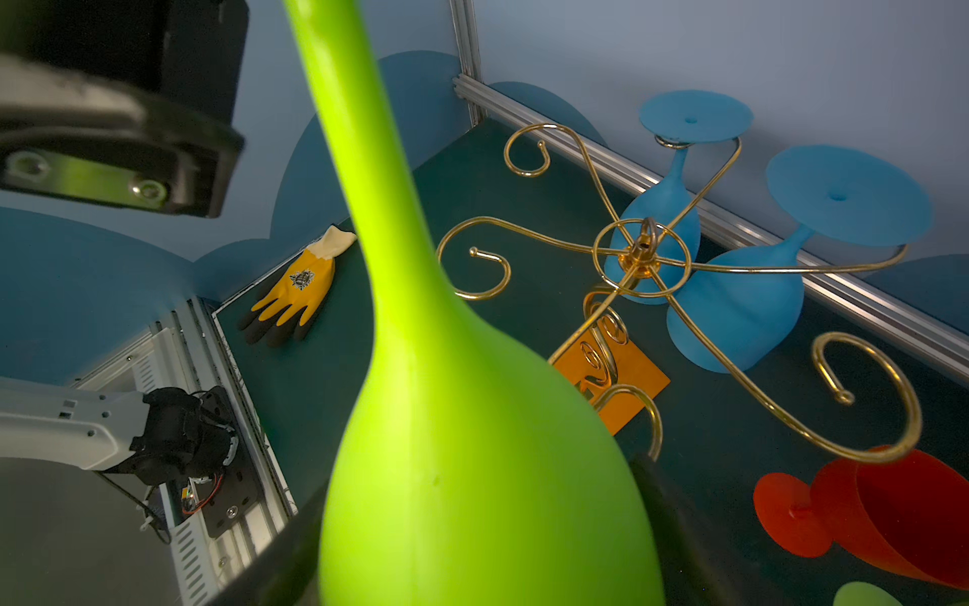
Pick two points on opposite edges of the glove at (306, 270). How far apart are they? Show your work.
Actual size ≈ 23.7 cm
Edges: (266, 337), (334, 226)
Size in the image = √((334 - 266)² + (337 - 226)²) = 130 px
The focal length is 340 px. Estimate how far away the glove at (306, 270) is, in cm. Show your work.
Distance = focal length · actual size / size in the image = 340 · 23.7 / 130 = 62.0 cm
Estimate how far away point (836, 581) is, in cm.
35.5
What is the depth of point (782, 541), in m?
0.376
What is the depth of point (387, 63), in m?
0.697
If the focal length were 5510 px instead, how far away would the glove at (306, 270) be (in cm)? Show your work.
Distance = focal length · actual size / size in the image = 5510 · 23.7 / 130 = 1004.5 cm
